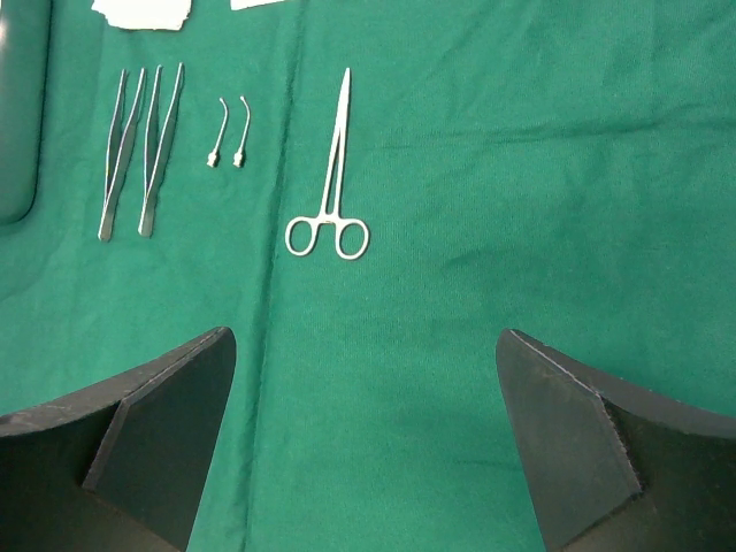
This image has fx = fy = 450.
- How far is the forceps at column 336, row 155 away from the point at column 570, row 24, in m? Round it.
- 0.16 m
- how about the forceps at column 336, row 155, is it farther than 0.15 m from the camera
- Yes.
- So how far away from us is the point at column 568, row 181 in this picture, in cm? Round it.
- Looks like 25 cm.
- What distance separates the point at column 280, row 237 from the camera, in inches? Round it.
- Its depth is about 12 in.
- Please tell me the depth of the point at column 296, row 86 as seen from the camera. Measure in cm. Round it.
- Depth: 31 cm.
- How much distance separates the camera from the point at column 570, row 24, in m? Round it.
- That's 0.26 m.
